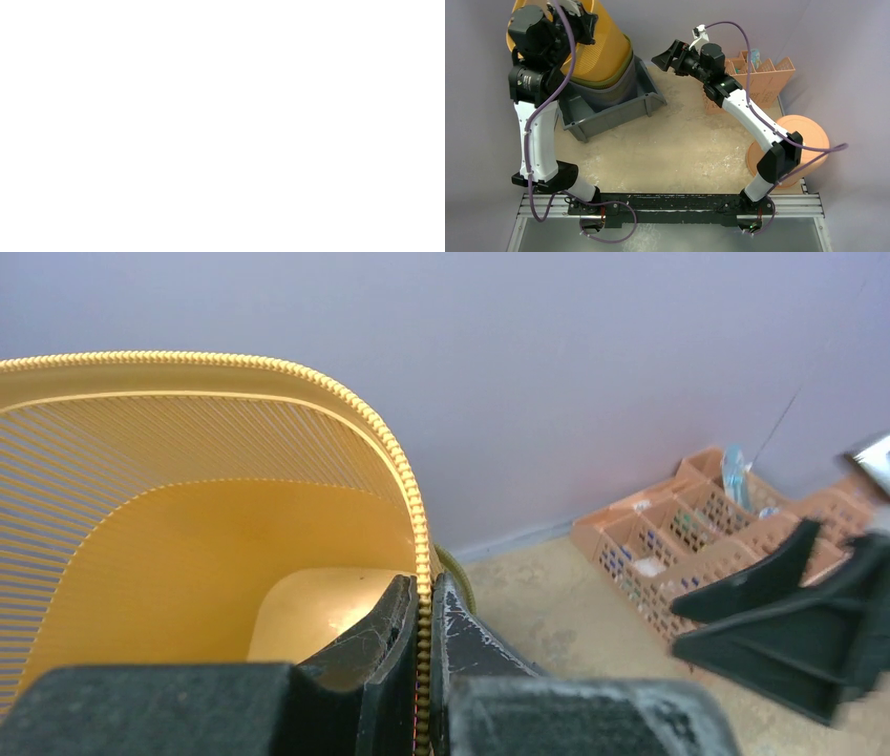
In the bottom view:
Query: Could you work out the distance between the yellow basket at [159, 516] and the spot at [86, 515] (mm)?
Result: Around 27 millimetres.
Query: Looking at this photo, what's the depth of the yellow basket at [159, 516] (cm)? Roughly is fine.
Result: Around 21 centimetres.
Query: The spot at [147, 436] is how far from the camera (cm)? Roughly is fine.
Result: Around 18 centimetres.
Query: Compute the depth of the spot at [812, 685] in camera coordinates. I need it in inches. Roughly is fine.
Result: Around 9 inches.
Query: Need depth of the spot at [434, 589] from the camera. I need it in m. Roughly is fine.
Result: Around 0.13 metres.
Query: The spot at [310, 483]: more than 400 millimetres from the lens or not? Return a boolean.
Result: False
